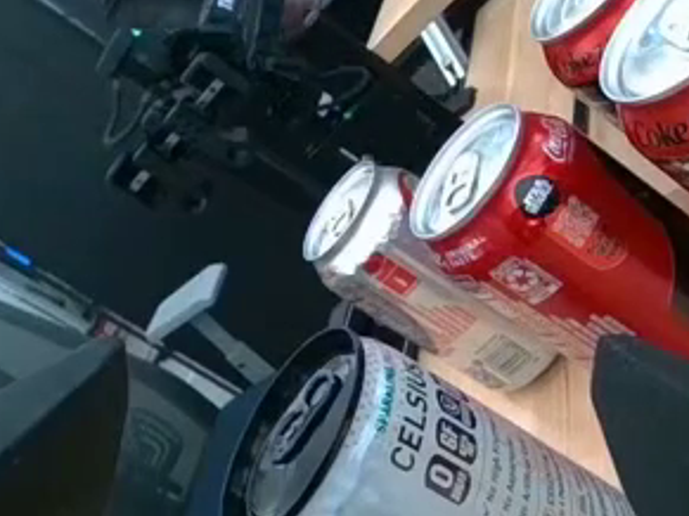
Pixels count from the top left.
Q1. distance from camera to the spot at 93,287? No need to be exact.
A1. roughly 2.02 m

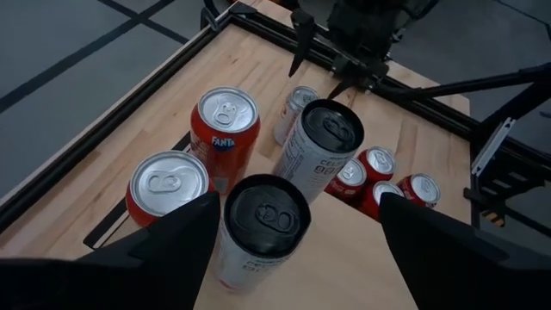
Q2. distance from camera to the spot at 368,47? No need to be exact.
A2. roughly 0.41 m

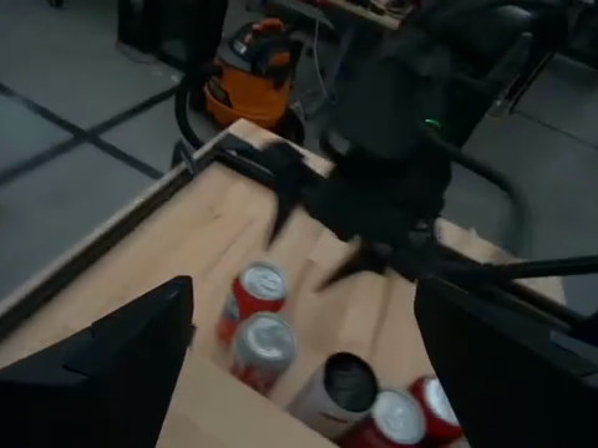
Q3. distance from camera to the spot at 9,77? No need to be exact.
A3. roughly 2.10 m

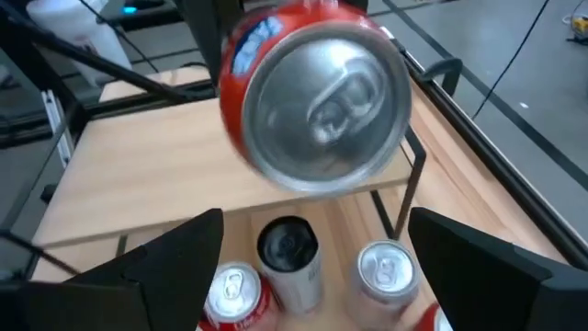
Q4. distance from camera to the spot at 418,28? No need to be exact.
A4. roughly 2.46 m

